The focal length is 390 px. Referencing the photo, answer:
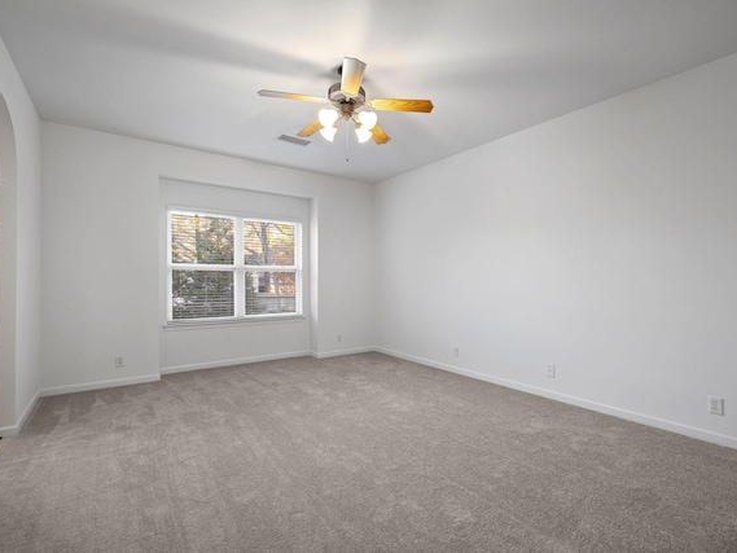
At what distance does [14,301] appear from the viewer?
304cm

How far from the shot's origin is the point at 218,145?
4659 millimetres

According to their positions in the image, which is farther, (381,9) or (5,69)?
(5,69)

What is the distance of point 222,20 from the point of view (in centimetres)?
241

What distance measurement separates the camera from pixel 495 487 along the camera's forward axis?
2.20 meters

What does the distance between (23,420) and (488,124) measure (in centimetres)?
488

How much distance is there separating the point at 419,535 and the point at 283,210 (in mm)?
4823

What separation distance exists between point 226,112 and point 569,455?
13.1 ft

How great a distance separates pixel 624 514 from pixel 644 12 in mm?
2784

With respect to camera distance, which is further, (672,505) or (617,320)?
(617,320)

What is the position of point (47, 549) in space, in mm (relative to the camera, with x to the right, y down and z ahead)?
(-1383, 1178, 1722)

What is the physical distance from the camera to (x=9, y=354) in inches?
119

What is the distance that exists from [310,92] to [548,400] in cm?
359

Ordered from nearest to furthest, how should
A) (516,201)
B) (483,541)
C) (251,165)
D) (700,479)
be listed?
1. (483,541)
2. (700,479)
3. (516,201)
4. (251,165)

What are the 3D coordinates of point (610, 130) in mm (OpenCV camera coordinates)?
(2104, -1271, 3375)

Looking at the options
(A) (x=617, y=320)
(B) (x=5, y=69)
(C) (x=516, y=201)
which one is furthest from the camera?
(C) (x=516, y=201)

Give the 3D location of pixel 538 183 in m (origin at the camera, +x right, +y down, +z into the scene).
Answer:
(1.73, -0.95, 3.98)

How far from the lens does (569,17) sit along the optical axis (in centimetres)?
234

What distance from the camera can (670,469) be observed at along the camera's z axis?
2.39 metres

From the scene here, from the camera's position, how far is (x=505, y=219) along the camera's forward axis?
4308 mm

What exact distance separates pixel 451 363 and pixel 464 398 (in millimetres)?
1119

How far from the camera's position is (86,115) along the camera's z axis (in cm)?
383
